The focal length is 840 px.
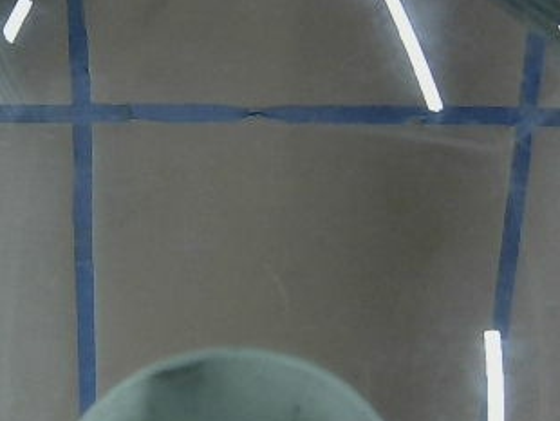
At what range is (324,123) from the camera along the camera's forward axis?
45.5cm

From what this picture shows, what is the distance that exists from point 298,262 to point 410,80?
115mm

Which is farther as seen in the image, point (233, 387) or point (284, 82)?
point (284, 82)

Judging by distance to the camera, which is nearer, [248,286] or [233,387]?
[233,387]

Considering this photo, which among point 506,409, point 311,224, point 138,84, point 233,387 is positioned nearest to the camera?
point 233,387

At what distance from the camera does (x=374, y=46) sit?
446mm

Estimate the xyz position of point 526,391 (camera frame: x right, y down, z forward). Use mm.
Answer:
(141, 105, 505)

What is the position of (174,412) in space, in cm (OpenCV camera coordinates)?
(-1.9, 3.7, 15.2)

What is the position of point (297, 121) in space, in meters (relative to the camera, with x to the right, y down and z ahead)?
(0.009, -0.047, 0.453)

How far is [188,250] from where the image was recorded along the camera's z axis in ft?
1.523

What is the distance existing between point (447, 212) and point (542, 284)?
0.070 m

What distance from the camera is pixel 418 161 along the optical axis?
0.466m

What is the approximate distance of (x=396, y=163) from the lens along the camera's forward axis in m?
0.465

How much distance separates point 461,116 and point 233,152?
12.2 cm

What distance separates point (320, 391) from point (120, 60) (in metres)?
0.311

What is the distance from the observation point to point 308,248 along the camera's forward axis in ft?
1.547

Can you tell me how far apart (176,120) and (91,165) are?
2.05 inches

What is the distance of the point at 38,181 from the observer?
44.5 centimetres

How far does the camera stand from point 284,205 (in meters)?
0.464

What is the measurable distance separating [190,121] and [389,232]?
126 millimetres

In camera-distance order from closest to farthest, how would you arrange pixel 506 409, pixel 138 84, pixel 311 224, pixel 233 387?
pixel 233 387 < pixel 138 84 < pixel 311 224 < pixel 506 409

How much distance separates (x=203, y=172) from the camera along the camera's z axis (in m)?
0.454

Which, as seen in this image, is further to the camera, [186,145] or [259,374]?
[186,145]
